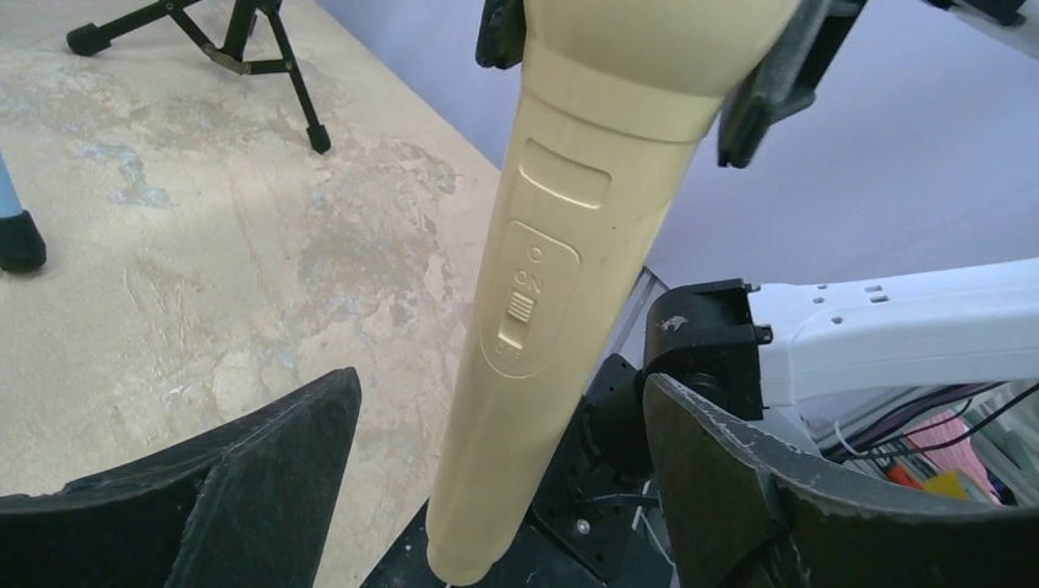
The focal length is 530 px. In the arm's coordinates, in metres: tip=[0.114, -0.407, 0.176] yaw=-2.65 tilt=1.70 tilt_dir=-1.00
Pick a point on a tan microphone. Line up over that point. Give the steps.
Tan microphone: at (636, 64)
Where the gripper would land: (500, 383)
Error right in the picture ≈ -0.028 m (measured parallel to the ground, though from here the point appears right of the landing spot)
Error up in the picture ≈ -0.017 m (measured parallel to the ground, though from here the point appears above the landing spot)
Picture right, in the arm's axes = (cos(yaw), sin(yaw)) = (cos(-2.65), sin(-2.65)) = (-0.882, -0.472)
Picture up, in the arm's axes = (-sin(yaw), cos(yaw)) = (0.472, -0.882)
Move = error right × picture right + error up × picture up = -0.028 × (-0.882, -0.472) + (-0.017) × (0.472, -0.882) = (0.017, 0.028) m
Target = tip + move = (0.114, -0.407) + (0.017, 0.028) = (0.131, -0.379) m
Length of the move = √(0.017² + 0.028²) = 0.033 m
Lined up before the move (within 0.02 m)? 0.033 ≥ 0.02, so no
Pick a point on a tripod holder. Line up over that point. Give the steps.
Tripod holder: at (88, 39)
Where the gripper would land: (500, 383)
Error right in the picture ≈ -0.253 m
Error up in the picture ≈ 0.281 m
Picture right, in the arm's axes = (cos(yaw), sin(yaw)) = (cos(-2.65), sin(-2.65)) = (-0.882, -0.472)
Picture up, in the arm's axes = (-sin(yaw), cos(yaw)) = (0.472, -0.882)
Move = error right × picture right + error up × picture up = -0.253 × (-0.882, -0.472) + 0.281 × (0.472, -0.882) = (0.356, -0.128) m
Target = tip + move = (0.114, -0.407) + (0.356, -0.128) = (0.470, -0.535) m
Length of the move = √(0.356² + (-0.128)²) = 0.378 m
Lined up before the move (within 0.02 m)? 0.378 ≥ 0.02, so no
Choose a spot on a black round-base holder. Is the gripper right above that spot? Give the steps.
Black round-base holder: at (23, 248)
Where the gripper would land: (500, 383)
Error right in the picture ≈ -0.176 m
Error up in the picture ≈ 0.102 m
Picture right, in the arm's axes = (cos(yaw), sin(yaw)) = (cos(-2.65), sin(-2.65)) = (-0.882, -0.472)
Picture up, in the arm's axes = (-sin(yaw), cos(yaw)) = (0.472, -0.882)
Move = error right × picture right + error up × picture up = -0.176 × (-0.882, -0.472) + 0.102 × (0.472, -0.882) = (0.203, -0.007) m
Target = tip + move = (0.114, -0.407) + (0.203, -0.007) = (0.317, -0.414) m
Length of the move = √(0.203² + (-0.007)²) = 0.203 m
Lined up (within 0.02 m)? 0.203 ≥ 0.02, so no
